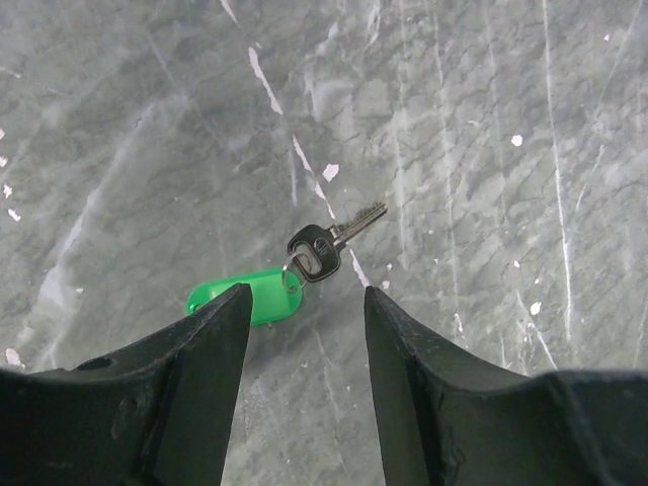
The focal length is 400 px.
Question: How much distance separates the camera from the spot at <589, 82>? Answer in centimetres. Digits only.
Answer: 24

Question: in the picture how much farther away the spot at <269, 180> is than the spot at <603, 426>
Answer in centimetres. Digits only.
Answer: 14

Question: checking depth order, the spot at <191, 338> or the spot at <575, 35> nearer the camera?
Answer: spot at <191, 338>

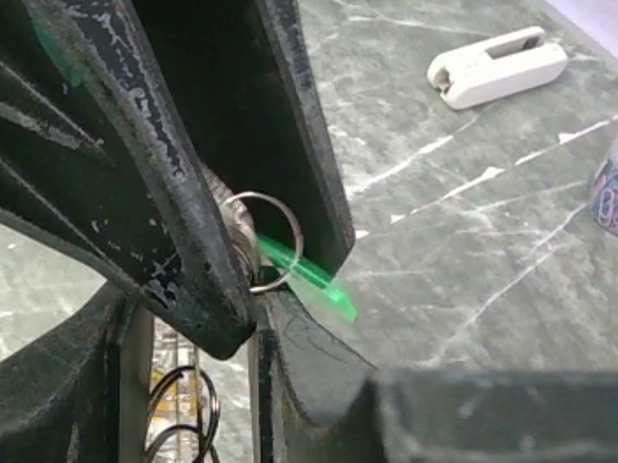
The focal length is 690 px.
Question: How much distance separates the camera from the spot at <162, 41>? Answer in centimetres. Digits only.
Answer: 13

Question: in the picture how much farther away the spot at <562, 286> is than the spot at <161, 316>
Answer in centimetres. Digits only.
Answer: 34

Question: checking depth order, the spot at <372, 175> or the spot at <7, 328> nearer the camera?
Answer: spot at <7, 328>

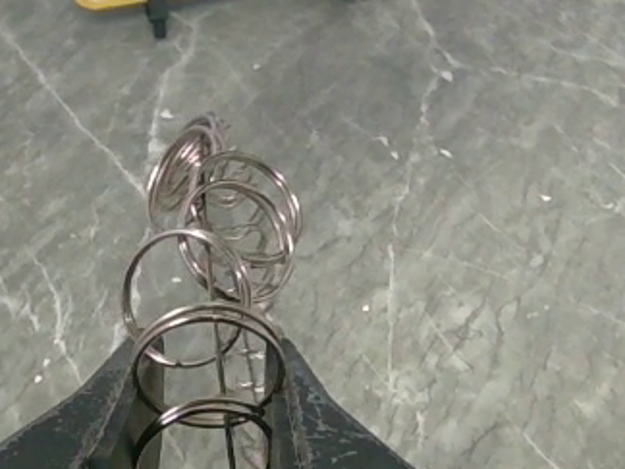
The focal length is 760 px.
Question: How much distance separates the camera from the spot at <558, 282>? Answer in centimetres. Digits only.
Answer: 42

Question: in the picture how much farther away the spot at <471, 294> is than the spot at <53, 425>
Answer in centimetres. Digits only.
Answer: 33

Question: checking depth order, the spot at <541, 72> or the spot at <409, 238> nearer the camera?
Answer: spot at <409, 238>

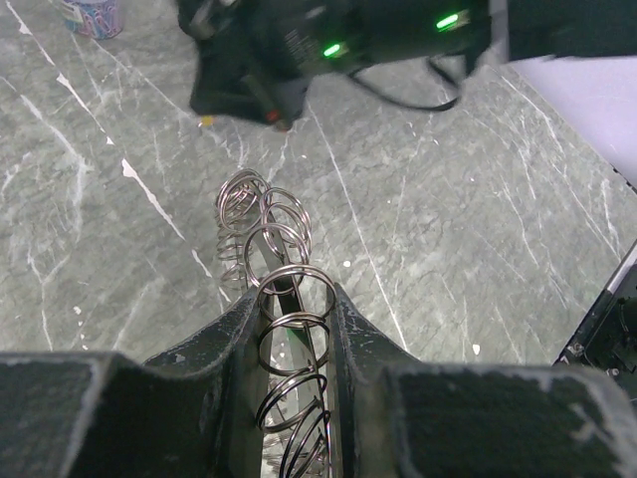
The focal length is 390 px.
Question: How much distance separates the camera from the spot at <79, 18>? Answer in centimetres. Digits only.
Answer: 39

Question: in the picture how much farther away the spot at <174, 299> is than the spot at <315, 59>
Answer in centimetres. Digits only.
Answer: 12

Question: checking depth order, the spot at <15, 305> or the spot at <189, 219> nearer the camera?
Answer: spot at <15, 305>

